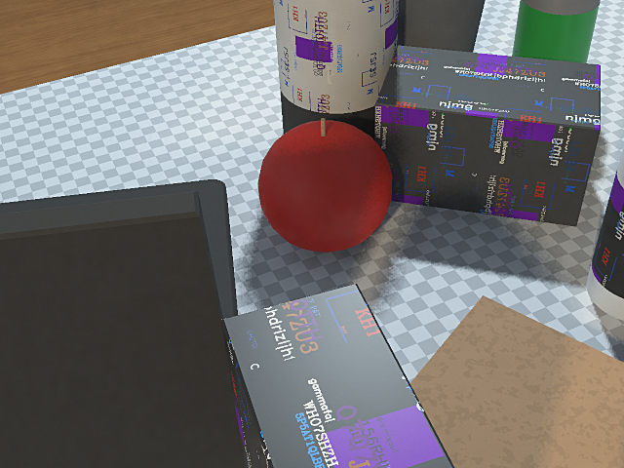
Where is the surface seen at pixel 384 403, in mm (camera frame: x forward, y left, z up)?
(186, -17, -40)

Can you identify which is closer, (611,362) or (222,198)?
(611,362)

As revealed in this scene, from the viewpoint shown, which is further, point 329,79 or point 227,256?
point 329,79

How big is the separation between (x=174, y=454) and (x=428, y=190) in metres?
0.234

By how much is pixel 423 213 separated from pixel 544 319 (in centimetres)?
10.3

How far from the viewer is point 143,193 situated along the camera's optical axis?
1.599 ft

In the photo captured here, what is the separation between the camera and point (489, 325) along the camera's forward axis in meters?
0.384

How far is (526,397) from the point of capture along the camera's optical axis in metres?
0.352

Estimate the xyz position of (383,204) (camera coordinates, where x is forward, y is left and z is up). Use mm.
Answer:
(431, -39, 16)

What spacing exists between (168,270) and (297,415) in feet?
0.177

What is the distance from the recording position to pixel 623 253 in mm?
389

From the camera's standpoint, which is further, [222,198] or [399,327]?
[222,198]

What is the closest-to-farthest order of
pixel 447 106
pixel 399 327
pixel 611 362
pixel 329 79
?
pixel 611 362 < pixel 399 327 < pixel 447 106 < pixel 329 79

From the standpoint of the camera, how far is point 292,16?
18.19 inches

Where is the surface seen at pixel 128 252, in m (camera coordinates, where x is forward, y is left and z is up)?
(0.200, 0.046, -0.005)

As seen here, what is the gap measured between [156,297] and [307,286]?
224mm

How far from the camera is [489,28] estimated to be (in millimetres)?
651

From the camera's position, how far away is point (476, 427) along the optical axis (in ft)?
1.121

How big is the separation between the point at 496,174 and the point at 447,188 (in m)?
0.031

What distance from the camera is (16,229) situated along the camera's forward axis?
0.190m

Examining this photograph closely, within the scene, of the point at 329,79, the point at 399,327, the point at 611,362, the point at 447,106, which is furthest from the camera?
the point at 329,79

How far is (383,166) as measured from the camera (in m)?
0.431

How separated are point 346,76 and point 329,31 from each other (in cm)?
3.2
